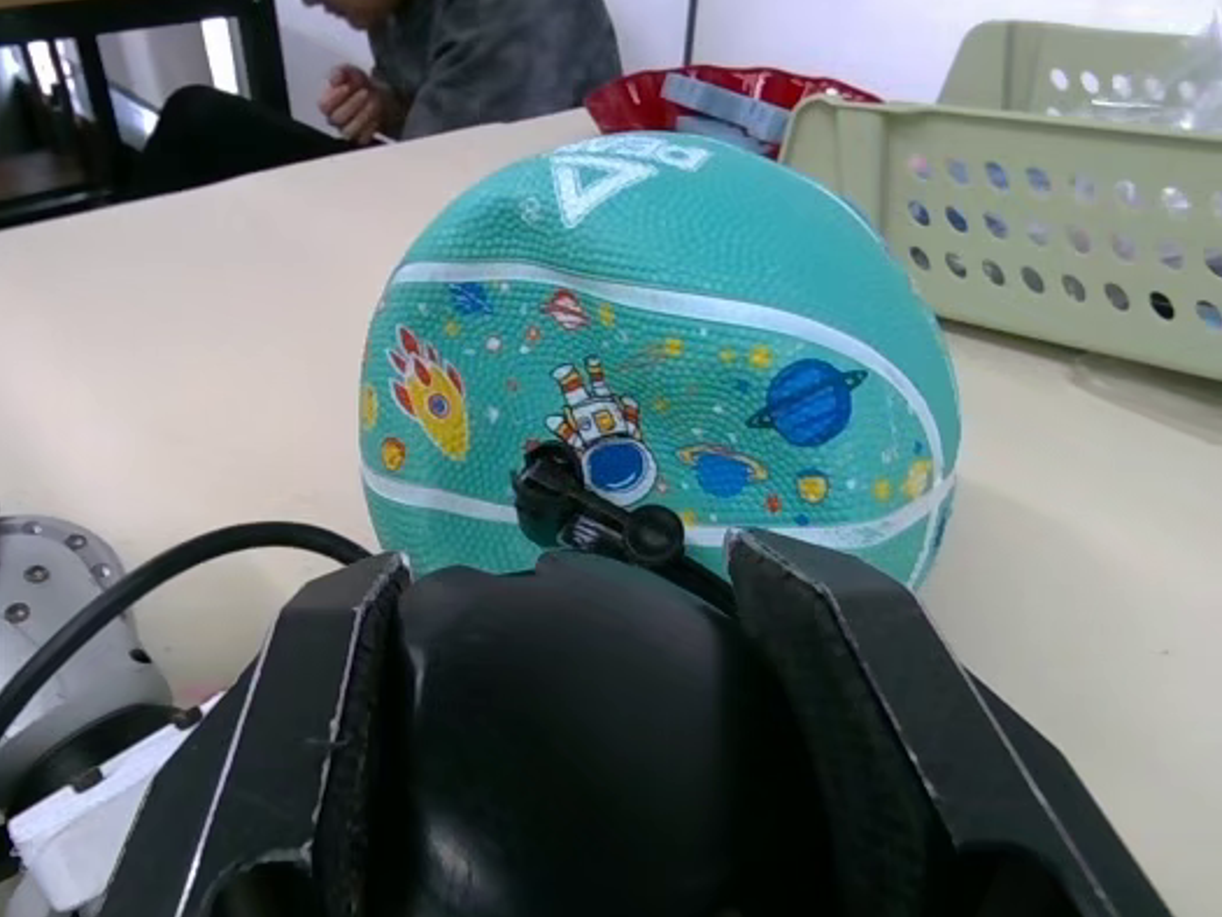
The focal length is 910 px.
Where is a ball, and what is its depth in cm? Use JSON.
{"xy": [669, 306], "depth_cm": 21.4}
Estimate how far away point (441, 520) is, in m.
0.251
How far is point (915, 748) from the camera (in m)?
0.060
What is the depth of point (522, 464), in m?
0.235
